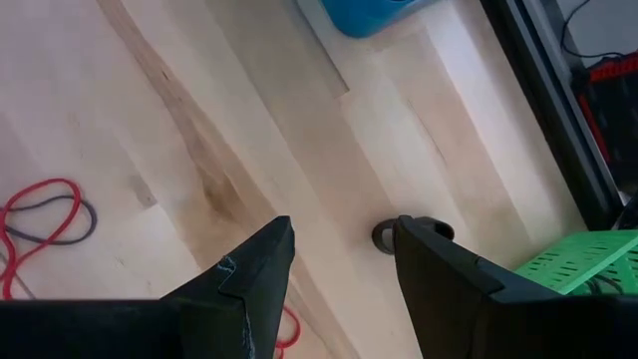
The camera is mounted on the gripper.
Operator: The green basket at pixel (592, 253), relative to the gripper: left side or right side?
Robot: right
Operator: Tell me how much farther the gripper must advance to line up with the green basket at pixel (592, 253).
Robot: approximately 3.5 in
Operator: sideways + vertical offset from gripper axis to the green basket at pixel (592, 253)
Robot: right by 6.8 in, then down by 2.7 in
